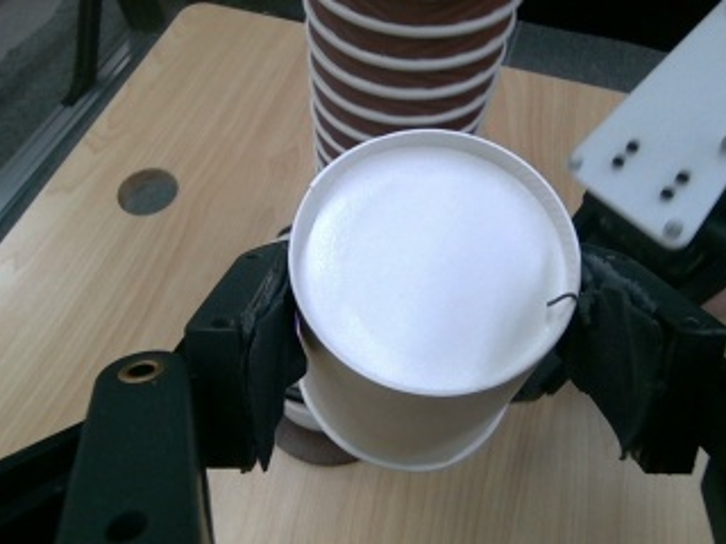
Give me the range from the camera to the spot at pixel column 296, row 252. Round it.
Approximately 0.09m

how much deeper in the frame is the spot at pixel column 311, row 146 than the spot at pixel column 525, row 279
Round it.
Approximately 0.35m

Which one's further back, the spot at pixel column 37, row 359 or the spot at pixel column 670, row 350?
The spot at pixel column 37, row 359

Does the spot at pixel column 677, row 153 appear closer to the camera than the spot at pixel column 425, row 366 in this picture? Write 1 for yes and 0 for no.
0

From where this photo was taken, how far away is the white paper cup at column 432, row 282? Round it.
Approximately 0.09m

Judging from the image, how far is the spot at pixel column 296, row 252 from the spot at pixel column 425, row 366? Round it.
Approximately 0.03m

